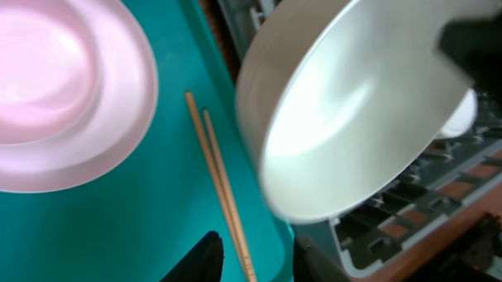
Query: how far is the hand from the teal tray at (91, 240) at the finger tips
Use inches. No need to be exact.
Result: about 9 in
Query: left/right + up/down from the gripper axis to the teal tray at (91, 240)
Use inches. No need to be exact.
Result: 6 in left; 5 in down
